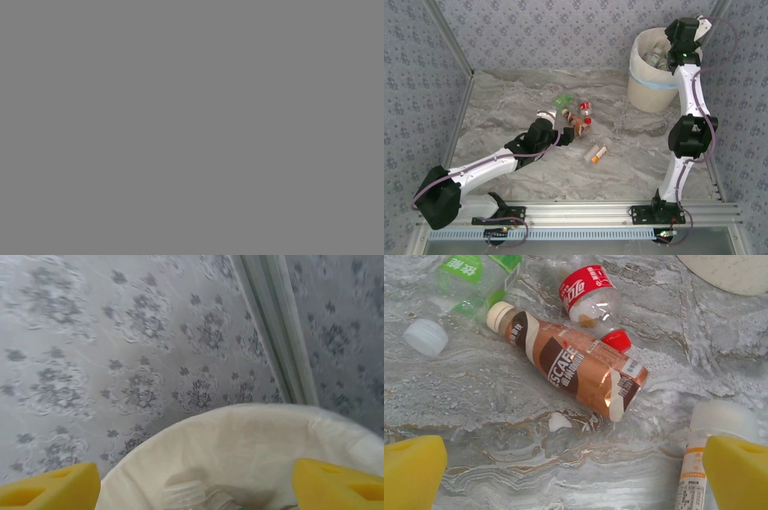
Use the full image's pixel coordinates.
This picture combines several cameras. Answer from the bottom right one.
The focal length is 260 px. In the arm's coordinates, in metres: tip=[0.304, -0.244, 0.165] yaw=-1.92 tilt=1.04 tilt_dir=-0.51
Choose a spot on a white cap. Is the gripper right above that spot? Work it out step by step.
White cap: at (427, 337)
Where the gripper would land: (527, 489)
Error right in the image ≈ -0.097 m
Error up in the image ≈ 0.106 m
Image right, in the arm's axes = (cos(yaw), sin(yaw)) = (cos(-1.92), sin(-1.92)) = (-0.342, -0.940)
Image up, in the arm's axes = (-sin(yaw), cos(yaw)) = (0.940, -0.342)
Move = error right * image right + error up * image up = -0.097 * (-0.342, -0.940) + 0.106 * (0.940, -0.342) = (0.133, 0.055) m
Goal = tip + move = (0.304, -0.244) + (0.133, 0.055) = (0.437, -0.189) m
Distance to move = sqrt(0.133^2 + 0.055^2) = 0.144 m
Lined up (within 0.02 m)? 0.144 >= 0.02, so no
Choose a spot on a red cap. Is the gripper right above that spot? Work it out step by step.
Red cap: at (617, 341)
Where the gripper would land: (527, 489)
Error right in the image ≈ 0.073 m
Error up in the image ≈ 0.131 m
Image right, in the arm's axes = (cos(yaw), sin(yaw)) = (cos(-1.92), sin(-1.92)) = (-0.342, -0.940)
Image up, in the arm's axes = (-sin(yaw), cos(yaw)) = (0.940, -0.342)
Move = error right * image right + error up * image up = 0.073 * (-0.342, -0.940) + 0.131 * (0.940, -0.342) = (0.098, -0.113) m
Goal = tip + move = (0.304, -0.244) + (0.098, -0.113) = (0.402, -0.357) m
Distance to move = sqrt(0.098^2 + (-0.113)^2) = 0.150 m
Lined up (within 0.02 m)? 0.150 >= 0.02, so no
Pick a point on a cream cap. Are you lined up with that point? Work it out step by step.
Cream cap: at (497, 317)
Where the gripper would land: (527, 489)
Error right in the image ≈ -0.046 m
Error up in the image ≈ 0.148 m
Image right, in the arm's axes = (cos(yaw), sin(yaw)) = (cos(-1.92), sin(-1.92)) = (-0.342, -0.940)
Image up, in the arm's axes = (-sin(yaw), cos(yaw)) = (0.940, -0.342)
Move = error right * image right + error up * image up = -0.046 * (-0.342, -0.940) + 0.148 * (0.940, -0.342) = (0.155, -0.007) m
Goal = tip + move = (0.304, -0.244) + (0.155, -0.007) = (0.459, -0.251) m
Distance to move = sqrt(0.155^2 + (-0.007)^2) = 0.155 m
Lined up (within 0.02 m)? 0.155 >= 0.02, so no
